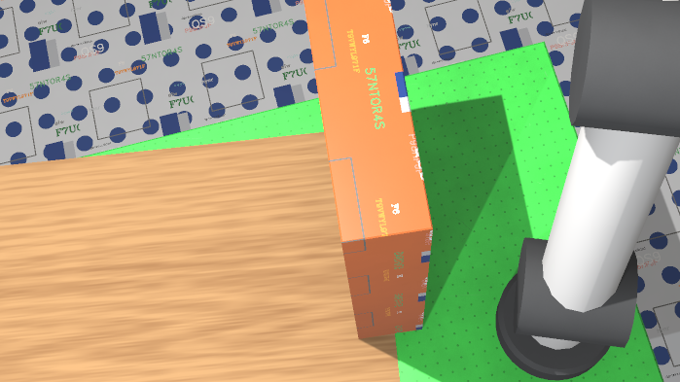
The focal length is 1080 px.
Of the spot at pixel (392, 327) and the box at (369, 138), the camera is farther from the spot at pixel (392, 327).
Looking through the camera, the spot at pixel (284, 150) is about 39 inches away.
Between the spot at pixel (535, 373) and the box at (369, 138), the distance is 13 inches.
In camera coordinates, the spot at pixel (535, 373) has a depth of 35 inches.
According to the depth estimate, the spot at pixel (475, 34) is 68 inches from the camera.
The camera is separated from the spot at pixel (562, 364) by 34 inches.
